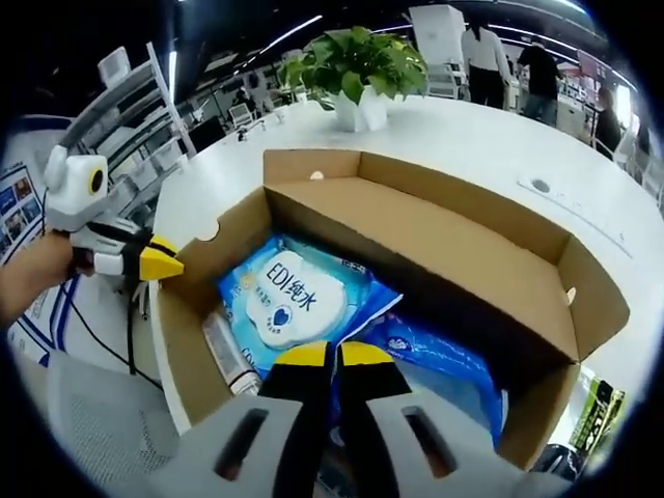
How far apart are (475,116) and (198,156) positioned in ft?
4.76

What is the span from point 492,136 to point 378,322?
540 mm

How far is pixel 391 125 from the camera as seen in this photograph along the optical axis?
526 mm

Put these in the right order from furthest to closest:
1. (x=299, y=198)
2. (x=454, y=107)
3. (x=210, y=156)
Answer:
(x=210, y=156) > (x=454, y=107) > (x=299, y=198)

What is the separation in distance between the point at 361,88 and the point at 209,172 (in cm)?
61.4

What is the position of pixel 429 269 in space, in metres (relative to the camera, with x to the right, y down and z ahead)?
(0.049, 0.012, 0.104)

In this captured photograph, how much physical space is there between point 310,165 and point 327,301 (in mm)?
176

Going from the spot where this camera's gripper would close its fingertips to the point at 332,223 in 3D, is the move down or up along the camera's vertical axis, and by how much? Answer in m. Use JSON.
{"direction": "up", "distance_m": 0.071}

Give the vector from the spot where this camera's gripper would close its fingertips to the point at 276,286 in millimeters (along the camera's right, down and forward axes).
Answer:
(-56, -22, 42)

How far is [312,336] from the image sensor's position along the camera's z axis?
5.21 inches

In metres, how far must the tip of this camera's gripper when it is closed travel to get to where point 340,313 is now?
0.01

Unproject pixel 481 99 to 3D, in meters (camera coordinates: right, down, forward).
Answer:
(1.516, -1.491, 1.450)

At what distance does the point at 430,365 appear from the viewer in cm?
10.2

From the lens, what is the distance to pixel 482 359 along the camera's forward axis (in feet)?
0.29

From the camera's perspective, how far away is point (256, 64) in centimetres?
434.7

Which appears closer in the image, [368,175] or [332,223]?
[332,223]

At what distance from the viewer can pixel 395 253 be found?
0.388 feet

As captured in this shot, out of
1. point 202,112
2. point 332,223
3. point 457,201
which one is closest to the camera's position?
point 332,223

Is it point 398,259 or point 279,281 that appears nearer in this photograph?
point 398,259

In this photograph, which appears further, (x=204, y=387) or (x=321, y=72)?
(x=321, y=72)

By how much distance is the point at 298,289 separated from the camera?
0.16 m

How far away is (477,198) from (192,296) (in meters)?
0.32

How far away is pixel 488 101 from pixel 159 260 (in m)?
2.59

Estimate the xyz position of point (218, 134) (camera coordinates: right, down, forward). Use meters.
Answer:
(-1.336, -1.303, 2.067)

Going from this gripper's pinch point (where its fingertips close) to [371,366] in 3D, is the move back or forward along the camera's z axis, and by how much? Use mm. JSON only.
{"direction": "back", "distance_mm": 47}

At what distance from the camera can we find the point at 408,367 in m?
0.11

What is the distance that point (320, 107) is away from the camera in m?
1.00
